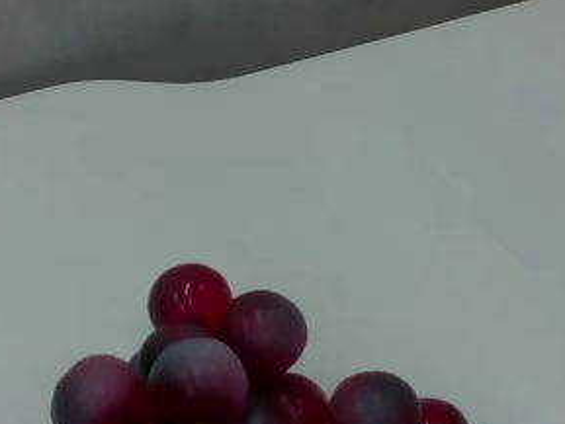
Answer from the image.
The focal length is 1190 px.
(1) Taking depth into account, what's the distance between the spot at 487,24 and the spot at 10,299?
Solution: 18.8 cm
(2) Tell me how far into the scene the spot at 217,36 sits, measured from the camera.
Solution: 42.7 cm
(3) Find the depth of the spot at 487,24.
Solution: 40.6 cm
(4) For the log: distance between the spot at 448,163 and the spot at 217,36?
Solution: 11.6 cm
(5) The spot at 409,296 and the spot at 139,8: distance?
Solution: 15.7 cm
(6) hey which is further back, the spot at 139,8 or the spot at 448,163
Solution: the spot at 139,8
